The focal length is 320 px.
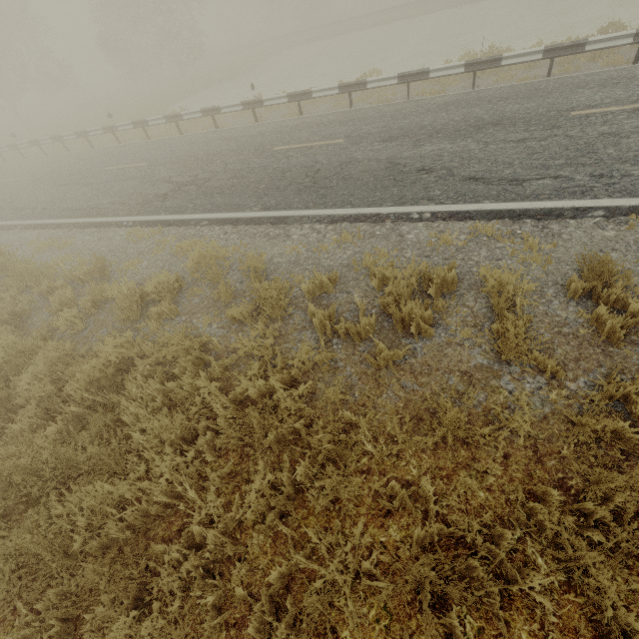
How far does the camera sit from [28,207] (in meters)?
11.1

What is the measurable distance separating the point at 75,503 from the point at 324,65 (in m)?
29.2

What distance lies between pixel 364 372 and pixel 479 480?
1.55m

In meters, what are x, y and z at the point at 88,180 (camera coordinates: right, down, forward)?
(-8.44, -5.09, 11.67)

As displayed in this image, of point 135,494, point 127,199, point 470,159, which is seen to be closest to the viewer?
point 135,494

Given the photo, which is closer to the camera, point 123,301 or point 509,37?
point 123,301

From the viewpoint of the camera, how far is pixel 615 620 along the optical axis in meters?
2.12

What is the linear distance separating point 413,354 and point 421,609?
2.31 m

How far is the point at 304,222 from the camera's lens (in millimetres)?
6547

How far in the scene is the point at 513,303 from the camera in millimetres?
4070

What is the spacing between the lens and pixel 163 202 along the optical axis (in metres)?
8.66

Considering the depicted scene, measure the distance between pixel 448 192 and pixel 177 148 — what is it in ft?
35.8

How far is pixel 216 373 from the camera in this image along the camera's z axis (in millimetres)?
4164

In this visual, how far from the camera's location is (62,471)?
12.6 feet

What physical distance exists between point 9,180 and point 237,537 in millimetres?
19555

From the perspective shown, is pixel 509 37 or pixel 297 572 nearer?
pixel 297 572

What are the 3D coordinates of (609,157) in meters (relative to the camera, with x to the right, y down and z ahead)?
(5.01, -2.80, 5.52)

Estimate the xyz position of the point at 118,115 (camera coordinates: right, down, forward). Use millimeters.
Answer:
(-13686, -13890, 21734)

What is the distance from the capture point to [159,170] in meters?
10.6

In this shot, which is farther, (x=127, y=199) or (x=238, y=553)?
(x=127, y=199)

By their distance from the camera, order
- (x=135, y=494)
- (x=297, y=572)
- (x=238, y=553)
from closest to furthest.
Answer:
(x=297, y=572)
(x=238, y=553)
(x=135, y=494)

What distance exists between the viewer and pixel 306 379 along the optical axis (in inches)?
159

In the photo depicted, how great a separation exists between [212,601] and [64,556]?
164 centimetres
